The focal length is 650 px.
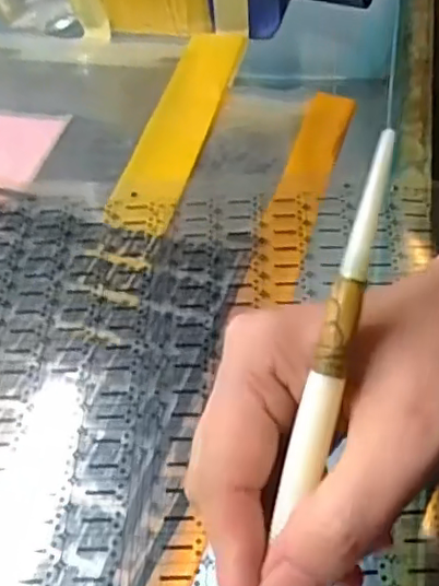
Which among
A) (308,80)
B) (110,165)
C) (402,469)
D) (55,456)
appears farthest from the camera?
(308,80)

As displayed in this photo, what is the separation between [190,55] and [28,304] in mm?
195

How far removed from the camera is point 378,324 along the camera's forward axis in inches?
6.88

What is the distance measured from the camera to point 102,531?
0.692 ft

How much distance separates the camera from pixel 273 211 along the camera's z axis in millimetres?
301

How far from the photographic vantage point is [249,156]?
33.5 cm

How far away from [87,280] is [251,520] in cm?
15.1

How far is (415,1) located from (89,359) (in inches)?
12.54

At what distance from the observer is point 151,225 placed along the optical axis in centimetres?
30.5

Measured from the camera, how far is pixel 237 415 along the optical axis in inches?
6.71

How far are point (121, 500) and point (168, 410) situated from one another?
3.8 cm

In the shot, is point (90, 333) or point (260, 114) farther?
point (260, 114)

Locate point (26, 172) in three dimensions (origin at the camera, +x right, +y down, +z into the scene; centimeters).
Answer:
(-9.4, -5.7, 34.1)

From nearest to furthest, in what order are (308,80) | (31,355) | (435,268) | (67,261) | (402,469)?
(402,469), (435,268), (31,355), (67,261), (308,80)

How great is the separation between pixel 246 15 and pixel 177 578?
32.2cm

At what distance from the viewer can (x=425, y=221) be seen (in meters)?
0.294

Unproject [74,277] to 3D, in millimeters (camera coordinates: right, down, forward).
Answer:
(-61, -5, 288)

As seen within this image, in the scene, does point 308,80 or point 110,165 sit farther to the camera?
point 308,80

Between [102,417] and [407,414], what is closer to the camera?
[407,414]

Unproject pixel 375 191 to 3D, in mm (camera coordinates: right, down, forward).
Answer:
(39, -24, 162)

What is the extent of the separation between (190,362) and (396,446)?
11.5 centimetres

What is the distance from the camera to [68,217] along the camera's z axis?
31.3cm

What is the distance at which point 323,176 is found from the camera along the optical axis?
315 millimetres
